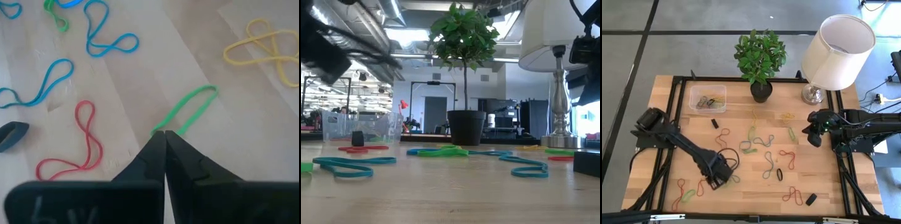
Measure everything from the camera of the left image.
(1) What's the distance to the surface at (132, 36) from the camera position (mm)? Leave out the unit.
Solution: 248
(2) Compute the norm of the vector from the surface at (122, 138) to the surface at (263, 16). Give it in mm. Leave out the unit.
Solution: 194
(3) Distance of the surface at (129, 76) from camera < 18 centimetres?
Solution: no
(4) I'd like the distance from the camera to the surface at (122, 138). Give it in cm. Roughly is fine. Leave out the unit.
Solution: 22
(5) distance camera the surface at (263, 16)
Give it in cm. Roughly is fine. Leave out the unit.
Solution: 21
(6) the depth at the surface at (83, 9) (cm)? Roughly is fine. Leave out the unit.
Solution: 28
